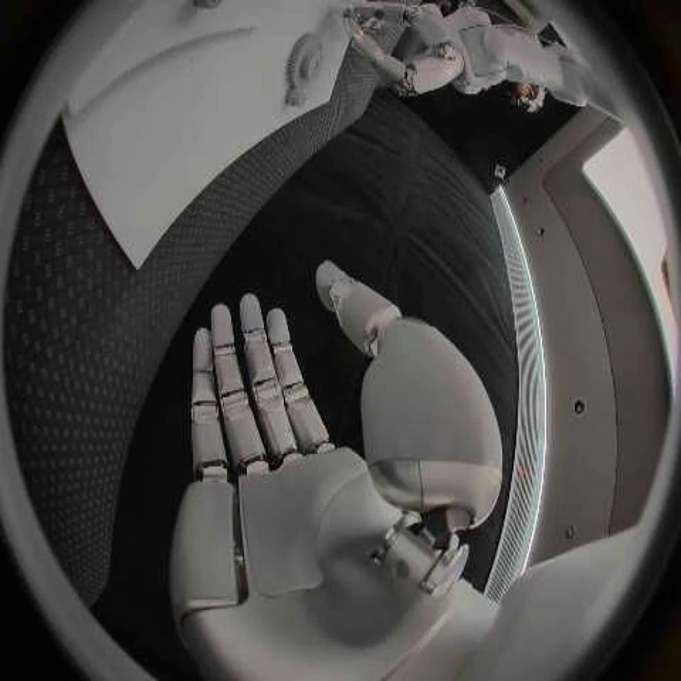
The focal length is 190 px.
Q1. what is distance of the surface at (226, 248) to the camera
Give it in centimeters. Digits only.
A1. 24.6

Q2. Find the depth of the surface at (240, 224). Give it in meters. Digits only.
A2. 0.250

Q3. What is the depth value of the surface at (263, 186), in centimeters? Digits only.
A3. 24.8

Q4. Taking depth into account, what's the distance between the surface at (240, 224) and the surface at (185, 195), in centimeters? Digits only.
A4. 13.7

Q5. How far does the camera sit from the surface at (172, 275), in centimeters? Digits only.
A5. 15.3

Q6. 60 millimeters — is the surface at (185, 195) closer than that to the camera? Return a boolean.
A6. false

